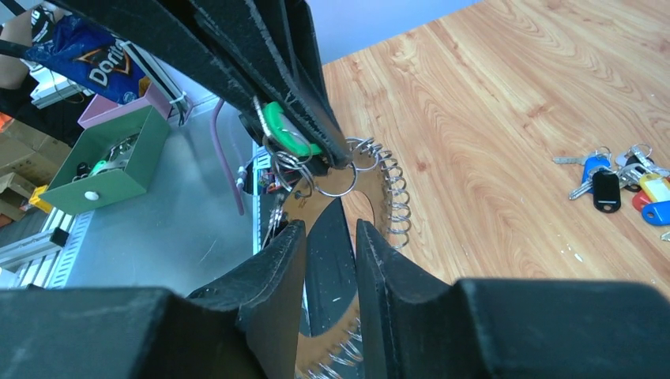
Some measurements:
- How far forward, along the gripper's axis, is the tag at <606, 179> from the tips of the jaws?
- 14.9 centimetres.
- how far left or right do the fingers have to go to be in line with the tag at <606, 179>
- 29.1 centimetres to the right.
